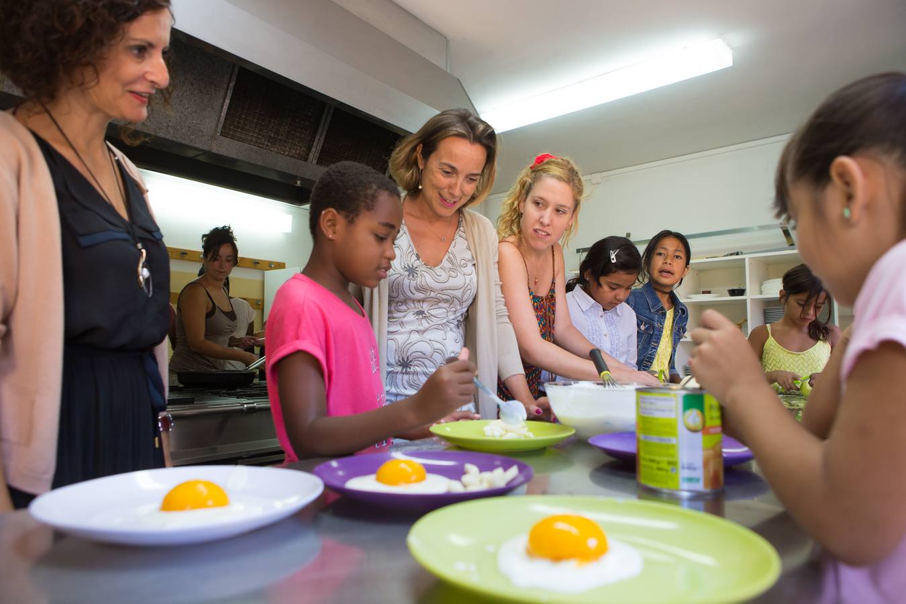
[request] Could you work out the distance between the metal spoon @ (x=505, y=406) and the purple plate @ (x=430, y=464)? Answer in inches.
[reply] The 3D distance between the metal spoon @ (x=505, y=406) and the purple plate @ (x=430, y=464) comes to 11.1 in.
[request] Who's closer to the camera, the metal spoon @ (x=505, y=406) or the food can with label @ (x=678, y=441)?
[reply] Comparing the metal spoon @ (x=505, y=406) and the food can with label @ (x=678, y=441), the smaller distance from the camera belongs to the food can with label.
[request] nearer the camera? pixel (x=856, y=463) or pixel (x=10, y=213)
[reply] In the comparison between pixel (x=856, y=463) and pixel (x=10, y=213), the closer to the camera is pixel (x=856, y=463).
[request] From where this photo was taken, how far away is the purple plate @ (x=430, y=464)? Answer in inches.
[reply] Relative to the camera, the purple plate @ (x=430, y=464) sits at a depth of 37.8 in.
